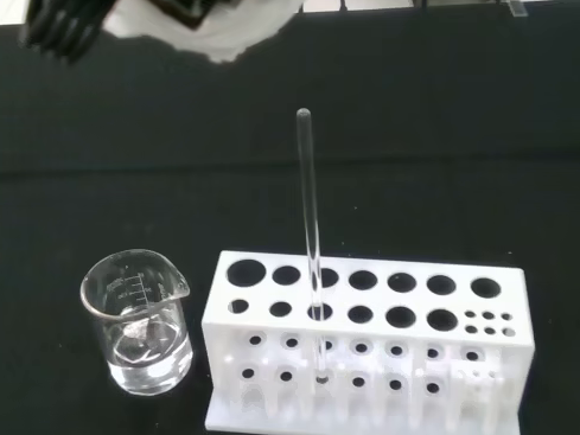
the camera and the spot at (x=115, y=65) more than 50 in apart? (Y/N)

N.

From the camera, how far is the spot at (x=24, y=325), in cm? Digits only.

62.8

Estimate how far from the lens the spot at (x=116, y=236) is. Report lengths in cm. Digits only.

70.1

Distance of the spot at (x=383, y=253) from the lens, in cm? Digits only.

66.9

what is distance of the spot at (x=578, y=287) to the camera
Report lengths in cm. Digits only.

63.0

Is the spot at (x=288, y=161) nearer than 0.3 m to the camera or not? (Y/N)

N.

